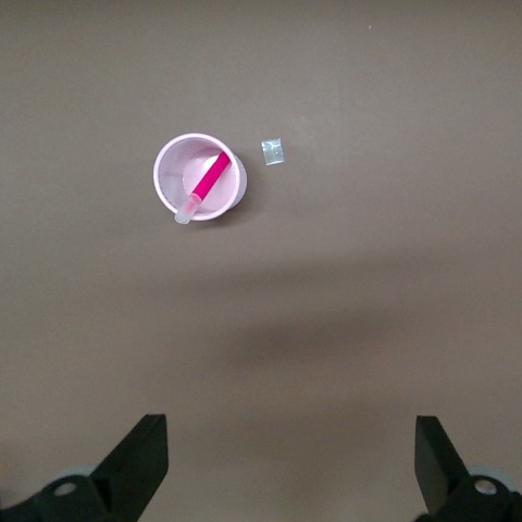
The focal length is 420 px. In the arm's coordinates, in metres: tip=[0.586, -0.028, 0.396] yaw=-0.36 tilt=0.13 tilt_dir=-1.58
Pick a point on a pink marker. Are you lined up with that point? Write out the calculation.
Pink marker: pixel (187, 211)
Going straight down, the gripper lands at: (298, 250)
Offset right in the picture ≈ -0.117 m
Offset up in the picture ≈ 0.062 m
Picture right, in the arm's axes = (cos(yaw), sin(yaw)) = (cos(-0.36), sin(-0.36)) = (0.936, -0.352)
Picture up, in the arm's axes = (-sin(yaw), cos(yaw)) = (0.352, 0.936)
Move = offset right * picture right + offset up * picture up = -0.117 * (0.936, -0.352) + 0.062 * (0.352, 0.936) = (-0.088, 0.099) m
Target = tip + move = (0.586, -0.028) + (-0.088, 0.099) = (0.498, 0.071) m
Distance to move = sqrt((-0.088)^2 + 0.099^2) = 0.132 m
Lined up (within 0.02 m)? 0.132 >= 0.02, so no
